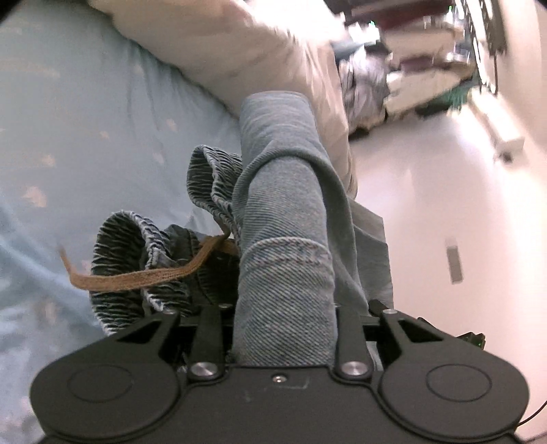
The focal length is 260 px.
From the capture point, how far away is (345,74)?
184.1 centimetres

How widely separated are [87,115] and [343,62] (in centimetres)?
234.7

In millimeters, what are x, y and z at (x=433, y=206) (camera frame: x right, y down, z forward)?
(1115, -186, 1616)

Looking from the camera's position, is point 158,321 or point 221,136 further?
point 221,136

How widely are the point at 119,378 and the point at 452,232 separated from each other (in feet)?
6.111

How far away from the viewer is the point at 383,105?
1.793 m

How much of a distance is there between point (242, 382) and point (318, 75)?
2.168 feet

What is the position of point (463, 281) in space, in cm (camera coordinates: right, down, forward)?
(115.7, 31.1, 128.5)

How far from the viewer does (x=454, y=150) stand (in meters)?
1.664

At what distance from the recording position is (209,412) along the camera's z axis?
4.4cm

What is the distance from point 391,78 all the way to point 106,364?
2.123m

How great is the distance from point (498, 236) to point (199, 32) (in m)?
1.863

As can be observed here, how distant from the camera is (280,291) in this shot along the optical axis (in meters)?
0.078

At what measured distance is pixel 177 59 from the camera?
15.13 inches

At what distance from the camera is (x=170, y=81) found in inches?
14.96

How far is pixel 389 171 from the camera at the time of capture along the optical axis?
197.9cm

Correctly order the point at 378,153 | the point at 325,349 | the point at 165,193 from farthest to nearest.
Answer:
the point at 378,153 → the point at 165,193 → the point at 325,349

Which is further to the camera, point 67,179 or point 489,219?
point 489,219

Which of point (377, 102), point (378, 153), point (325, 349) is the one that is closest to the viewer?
point (325, 349)

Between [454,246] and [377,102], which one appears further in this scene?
[377,102]

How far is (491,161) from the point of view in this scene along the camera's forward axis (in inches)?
55.94

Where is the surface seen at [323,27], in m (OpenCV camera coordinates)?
(0.407, -1.941, 1.805)

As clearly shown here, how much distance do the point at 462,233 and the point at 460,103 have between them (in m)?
1.086
